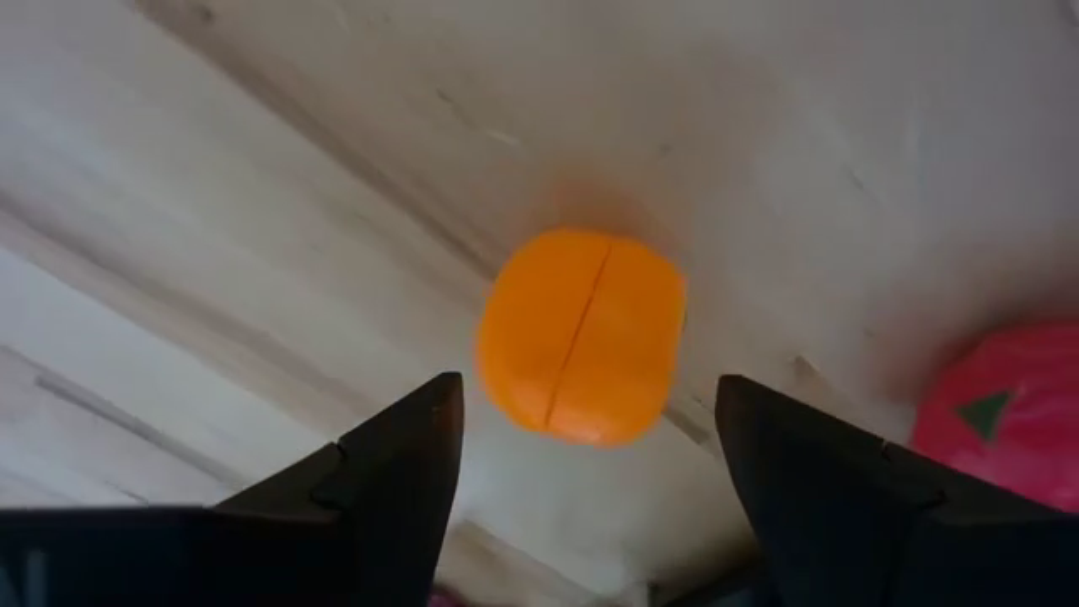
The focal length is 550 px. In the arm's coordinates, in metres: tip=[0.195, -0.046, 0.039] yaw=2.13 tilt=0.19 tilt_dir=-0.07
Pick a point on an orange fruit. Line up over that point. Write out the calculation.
Orange fruit: at (585, 302)
Spot straight below the gripper: (595, 383)
Offset right in the picture: about -0.003 m
Offset up in the picture: about 0.012 m
Picture right, in the arm's axes = (cos(yaw), sin(yaw)) = (cos(2.13), sin(2.13)) = (-0.531, 0.848)
Picture up, in the arm's axes = (-sin(yaw), cos(yaw)) = (-0.848, -0.531)
Move = offset right * picture right + offset up * picture up = -0.003 * (-0.531, 0.848) + 0.012 * (-0.848, -0.531) = (-0.009, -0.009) m
New position = tip + move = (0.195, -0.046) + (-0.009, -0.009) = (0.186, -0.055) m
Distance to move = sqrt((-0.009)^2 + (-0.009)^2) = 0.013 m
Lined up before moving (within 0.02 m)? 0.013 < 0.02, so yes
